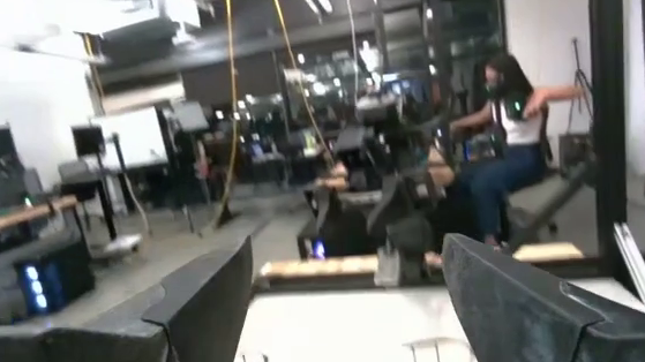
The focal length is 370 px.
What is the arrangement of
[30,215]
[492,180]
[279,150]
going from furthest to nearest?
[279,150]
[30,215]
[492,180]

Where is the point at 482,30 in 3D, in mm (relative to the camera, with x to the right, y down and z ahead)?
(1801, -1692, 4250)

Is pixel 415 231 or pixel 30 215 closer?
pixel 415 231

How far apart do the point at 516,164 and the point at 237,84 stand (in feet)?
11.766

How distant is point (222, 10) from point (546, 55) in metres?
3.846

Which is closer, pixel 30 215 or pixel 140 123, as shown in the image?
pixel 30 215

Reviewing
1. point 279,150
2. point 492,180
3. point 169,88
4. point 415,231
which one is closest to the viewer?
point 415,231

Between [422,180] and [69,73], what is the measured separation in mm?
5589

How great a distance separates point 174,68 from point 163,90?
33.8 centimetres

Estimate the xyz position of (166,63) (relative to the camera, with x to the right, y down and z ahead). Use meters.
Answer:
(-2.060, -1.546, 4.890)

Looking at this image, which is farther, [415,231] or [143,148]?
[143,148]

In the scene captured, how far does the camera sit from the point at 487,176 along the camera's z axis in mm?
2291

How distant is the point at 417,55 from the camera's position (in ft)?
14.403

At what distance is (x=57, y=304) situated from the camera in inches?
112.02

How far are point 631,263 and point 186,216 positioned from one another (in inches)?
195.39

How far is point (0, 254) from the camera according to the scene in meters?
2.791

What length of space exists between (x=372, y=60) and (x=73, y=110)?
3828mm

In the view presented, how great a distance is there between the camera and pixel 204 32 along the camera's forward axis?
4770mm

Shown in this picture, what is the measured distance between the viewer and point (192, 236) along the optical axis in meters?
4.310

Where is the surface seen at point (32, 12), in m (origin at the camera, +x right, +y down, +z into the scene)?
(-3.182, -1.856, 4.010)

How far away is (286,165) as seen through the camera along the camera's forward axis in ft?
14.664

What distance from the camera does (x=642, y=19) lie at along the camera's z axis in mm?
2875

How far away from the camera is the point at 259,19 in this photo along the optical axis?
4640 millimetres
